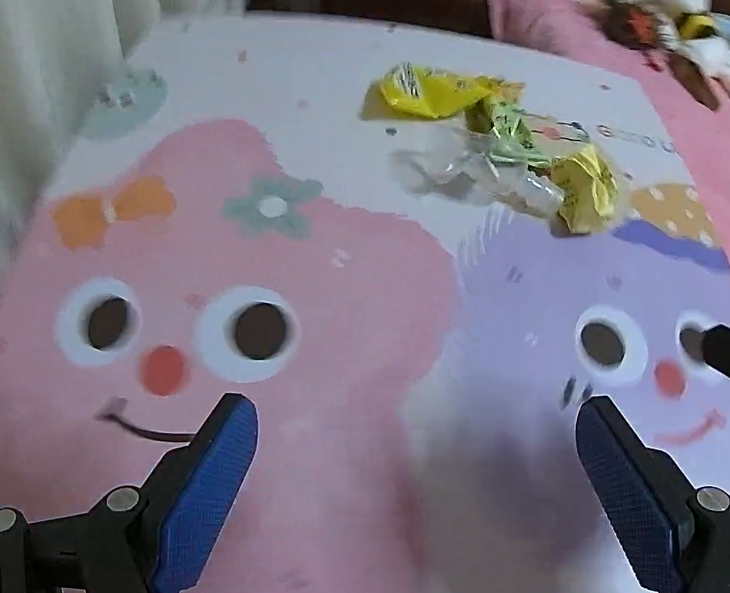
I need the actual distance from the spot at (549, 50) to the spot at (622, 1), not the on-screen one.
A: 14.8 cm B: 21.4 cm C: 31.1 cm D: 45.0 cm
C
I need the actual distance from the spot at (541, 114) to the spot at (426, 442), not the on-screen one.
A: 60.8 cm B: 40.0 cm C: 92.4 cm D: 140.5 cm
B
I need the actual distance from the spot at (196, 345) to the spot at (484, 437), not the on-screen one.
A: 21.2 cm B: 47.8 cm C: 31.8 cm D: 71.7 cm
A
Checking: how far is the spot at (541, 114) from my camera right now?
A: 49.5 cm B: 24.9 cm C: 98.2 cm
A
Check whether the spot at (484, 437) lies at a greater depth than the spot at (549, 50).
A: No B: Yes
A
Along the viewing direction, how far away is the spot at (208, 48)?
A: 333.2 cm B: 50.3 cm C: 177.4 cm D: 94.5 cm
B
